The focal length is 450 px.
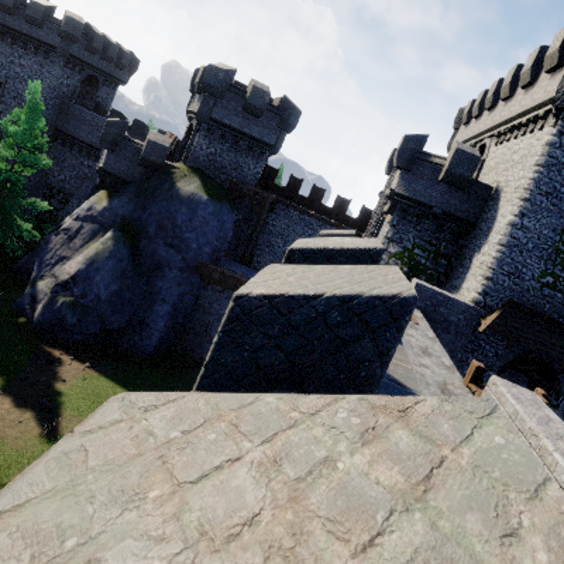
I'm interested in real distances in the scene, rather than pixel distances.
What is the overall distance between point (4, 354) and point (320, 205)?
21.3 metres

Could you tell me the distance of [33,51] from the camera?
125 ft

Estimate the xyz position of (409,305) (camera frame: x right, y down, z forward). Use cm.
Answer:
(91, 15, 316)

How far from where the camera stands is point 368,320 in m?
3.22

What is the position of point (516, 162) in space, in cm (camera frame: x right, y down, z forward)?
(1098, -558, 1953)

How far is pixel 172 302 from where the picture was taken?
27.9 metres

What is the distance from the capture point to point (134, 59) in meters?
46.8

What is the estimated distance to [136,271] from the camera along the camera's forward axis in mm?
27225

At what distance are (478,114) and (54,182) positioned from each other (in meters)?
36.6

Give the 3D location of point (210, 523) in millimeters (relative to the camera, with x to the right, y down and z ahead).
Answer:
(-140, 495, 1023)

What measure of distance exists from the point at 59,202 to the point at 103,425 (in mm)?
45879

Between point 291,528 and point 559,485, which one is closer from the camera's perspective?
point 291,528

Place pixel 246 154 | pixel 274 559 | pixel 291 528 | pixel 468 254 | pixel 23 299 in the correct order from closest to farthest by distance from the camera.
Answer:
pixel 274 559 → pixel 291 528 → pixel 468 254 → pixel 23 299 → pixel 246 154

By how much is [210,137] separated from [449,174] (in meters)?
16.4

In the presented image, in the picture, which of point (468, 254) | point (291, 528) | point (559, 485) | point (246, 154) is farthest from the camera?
point (246, 154)

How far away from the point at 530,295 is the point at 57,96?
134ft

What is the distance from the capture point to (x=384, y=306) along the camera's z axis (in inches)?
126

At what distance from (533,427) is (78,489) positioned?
7.37 m

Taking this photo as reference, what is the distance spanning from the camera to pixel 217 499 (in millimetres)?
1096

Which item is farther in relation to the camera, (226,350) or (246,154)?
(246,154)

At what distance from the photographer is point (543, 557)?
86 centimetres

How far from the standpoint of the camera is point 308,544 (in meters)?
0.94

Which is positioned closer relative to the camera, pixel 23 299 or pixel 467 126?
pixel 23 299
